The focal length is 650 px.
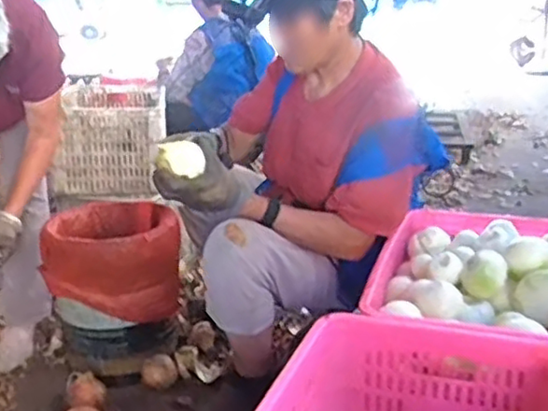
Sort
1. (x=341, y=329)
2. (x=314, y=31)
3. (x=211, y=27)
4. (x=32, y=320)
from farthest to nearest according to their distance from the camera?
1. (x=211, y=27)
2. (x=32, y=320)
3. (x=314, y=31)
4. (x=341, y=329)

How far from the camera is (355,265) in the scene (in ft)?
4.186

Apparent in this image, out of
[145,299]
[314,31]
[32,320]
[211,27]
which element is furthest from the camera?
[211,27]

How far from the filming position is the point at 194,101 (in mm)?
2779

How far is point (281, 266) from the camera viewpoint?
118.1cm

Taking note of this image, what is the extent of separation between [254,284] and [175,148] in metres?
0.279

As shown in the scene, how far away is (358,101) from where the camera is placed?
128.2 cm

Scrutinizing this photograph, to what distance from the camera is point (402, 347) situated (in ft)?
3.085

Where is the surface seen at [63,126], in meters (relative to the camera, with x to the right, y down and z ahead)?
(-0.632, -0.237, 1.976)

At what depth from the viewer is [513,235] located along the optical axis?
3.857 ft

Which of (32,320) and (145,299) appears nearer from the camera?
(145,299)

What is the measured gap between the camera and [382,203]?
4.142ft

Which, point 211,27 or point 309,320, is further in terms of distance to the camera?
point 211,27

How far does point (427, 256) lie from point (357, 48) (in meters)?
0.433

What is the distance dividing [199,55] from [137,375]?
158.3 centimetres

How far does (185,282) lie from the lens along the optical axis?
2.048m

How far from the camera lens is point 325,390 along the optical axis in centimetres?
99.1

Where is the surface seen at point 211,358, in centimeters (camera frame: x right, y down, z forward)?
(-15.7, 38.5, 165.6)

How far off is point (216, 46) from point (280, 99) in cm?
136.1

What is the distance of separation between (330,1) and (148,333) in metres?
0.855

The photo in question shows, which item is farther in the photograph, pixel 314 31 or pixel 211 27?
pixel 211 27

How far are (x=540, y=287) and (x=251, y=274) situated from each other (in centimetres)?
48.4

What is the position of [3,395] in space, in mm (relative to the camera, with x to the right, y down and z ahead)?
(-622, 437, 1528)
